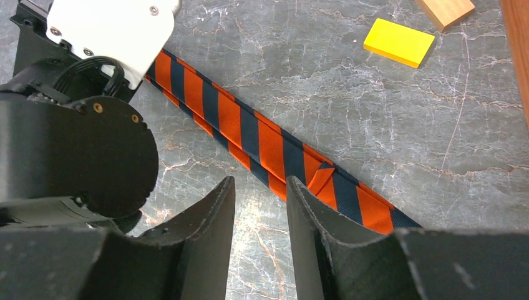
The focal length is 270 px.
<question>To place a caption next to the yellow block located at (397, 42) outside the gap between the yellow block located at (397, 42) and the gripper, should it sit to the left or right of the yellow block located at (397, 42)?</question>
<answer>Right</answer>
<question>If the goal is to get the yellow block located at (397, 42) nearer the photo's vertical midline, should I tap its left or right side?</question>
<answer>Right</answer>
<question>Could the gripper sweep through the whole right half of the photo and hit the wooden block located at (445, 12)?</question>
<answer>Yes</answer>
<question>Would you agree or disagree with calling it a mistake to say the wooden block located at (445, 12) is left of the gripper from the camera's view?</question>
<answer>Agree</answer>
